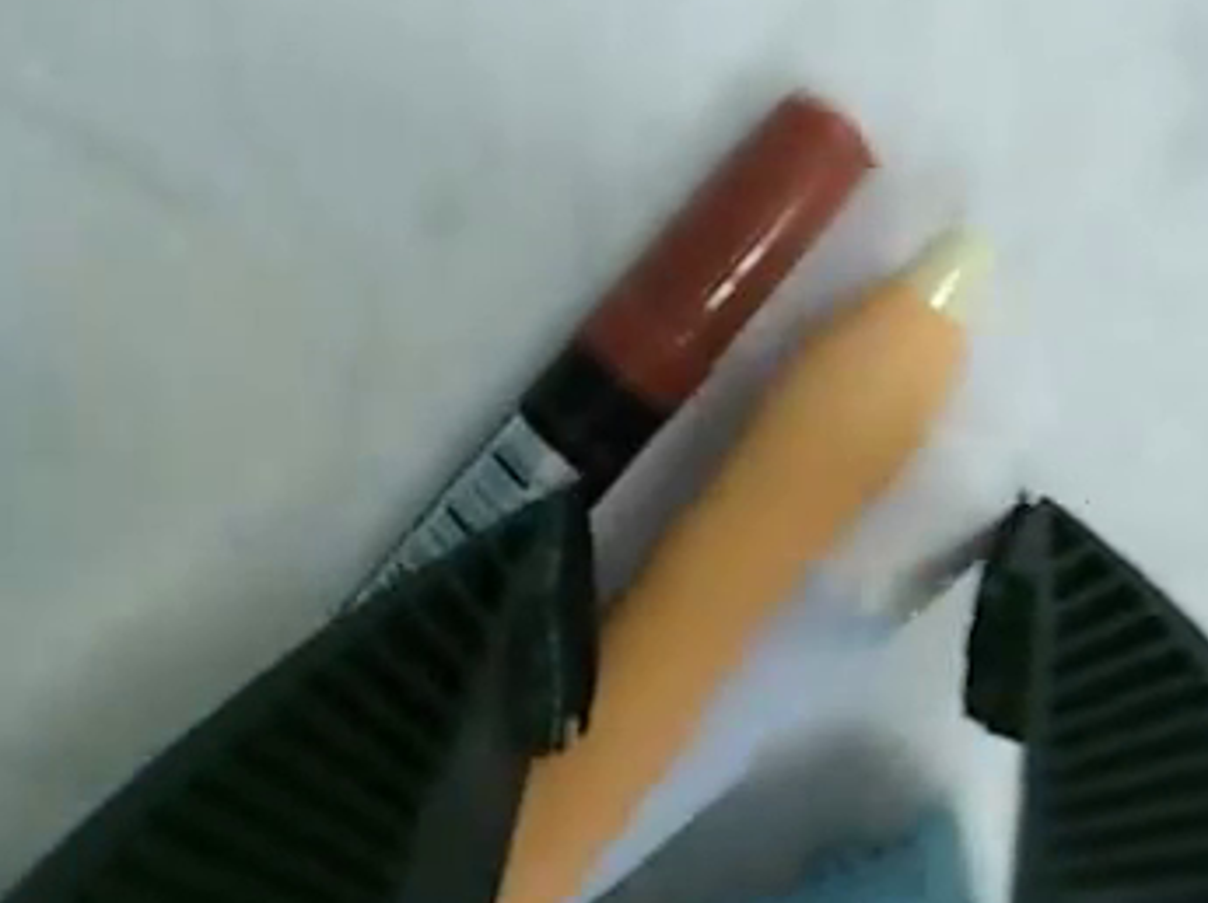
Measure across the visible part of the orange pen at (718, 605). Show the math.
Physical size ≈ 1.1 cm
Edge pixels: (653, 558), (758, 635)
Size in the image = sqrt((758 - 653)^2 + (635 - 558)^2) = 130 px
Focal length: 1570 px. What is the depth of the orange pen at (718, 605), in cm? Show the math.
Distance from the camera = focal length * physical size / size in the image = 1570 * 1.1 / 130 = 13.3 cm
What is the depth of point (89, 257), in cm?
13.6
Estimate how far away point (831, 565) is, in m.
0.14
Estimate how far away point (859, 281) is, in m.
0.13
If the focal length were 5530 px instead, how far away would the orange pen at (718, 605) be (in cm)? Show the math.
Distance from the camera = focal length * physical size / size in the image = 5530 * 1.1 / 130 = 46.8 cm
